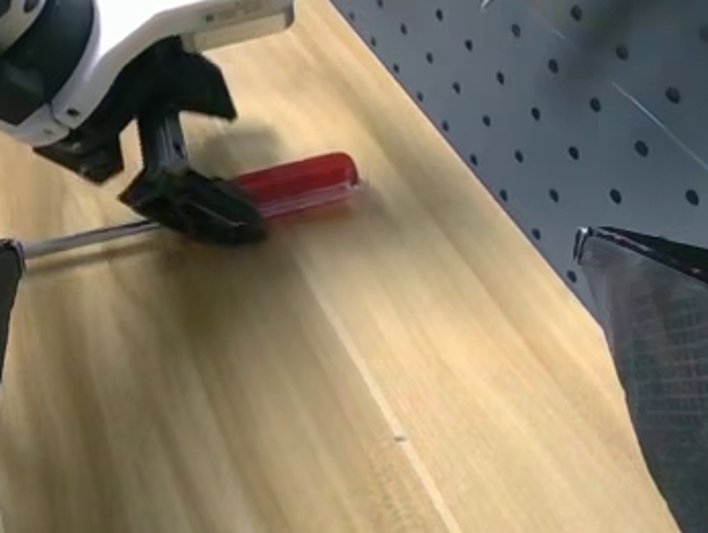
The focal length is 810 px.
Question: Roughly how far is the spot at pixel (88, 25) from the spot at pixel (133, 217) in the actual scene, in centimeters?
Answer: 11.1

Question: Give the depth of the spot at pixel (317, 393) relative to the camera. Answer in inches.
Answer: 12.2

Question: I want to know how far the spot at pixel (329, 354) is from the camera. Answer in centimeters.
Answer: 32.1

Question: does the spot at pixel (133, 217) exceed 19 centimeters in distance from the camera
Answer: Yes.

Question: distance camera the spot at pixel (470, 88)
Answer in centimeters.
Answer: 37.2

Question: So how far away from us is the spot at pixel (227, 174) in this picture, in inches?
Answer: 14.7

